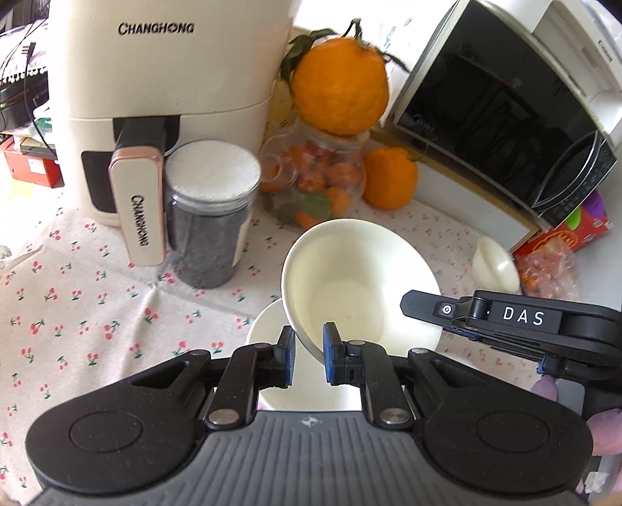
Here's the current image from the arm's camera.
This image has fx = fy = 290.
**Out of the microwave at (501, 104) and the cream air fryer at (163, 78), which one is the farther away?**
the microwave

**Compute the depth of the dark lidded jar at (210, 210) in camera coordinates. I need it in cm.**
approx. 18.0 centimeters

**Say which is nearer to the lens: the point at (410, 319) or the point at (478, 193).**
the point at (410, 319)

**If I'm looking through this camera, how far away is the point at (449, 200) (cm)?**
approx. 49.6 centimeters

